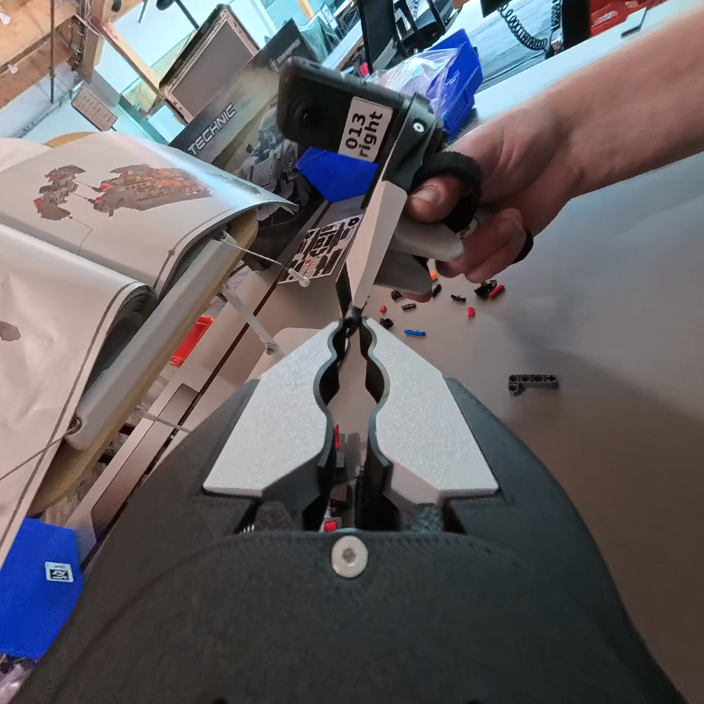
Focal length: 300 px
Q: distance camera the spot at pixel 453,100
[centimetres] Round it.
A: 46 centimetres
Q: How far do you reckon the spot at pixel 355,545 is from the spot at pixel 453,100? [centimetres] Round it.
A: 62 centimetres
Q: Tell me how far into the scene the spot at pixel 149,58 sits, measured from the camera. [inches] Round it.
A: 192 inches
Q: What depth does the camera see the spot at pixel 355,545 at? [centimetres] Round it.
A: 5 centimetres
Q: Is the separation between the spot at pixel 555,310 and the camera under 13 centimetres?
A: no
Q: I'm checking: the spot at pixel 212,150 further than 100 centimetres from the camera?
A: no
